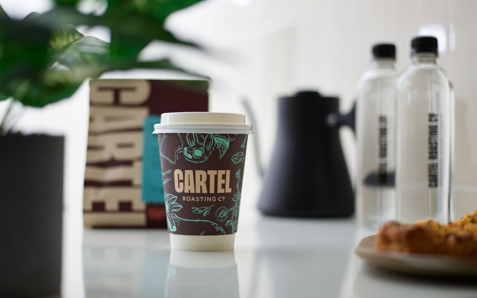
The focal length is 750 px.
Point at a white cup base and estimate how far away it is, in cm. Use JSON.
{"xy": [202, 242], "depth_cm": 69.6}
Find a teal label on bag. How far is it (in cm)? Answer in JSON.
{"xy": [151, 163], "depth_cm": 87.0}
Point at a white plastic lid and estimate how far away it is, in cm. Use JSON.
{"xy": [202, 123], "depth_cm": 68.8}
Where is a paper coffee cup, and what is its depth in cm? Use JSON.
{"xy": [202, 177], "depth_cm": 68.5}
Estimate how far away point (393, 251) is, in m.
0.587
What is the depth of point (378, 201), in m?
0.884
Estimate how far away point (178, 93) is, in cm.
87.1
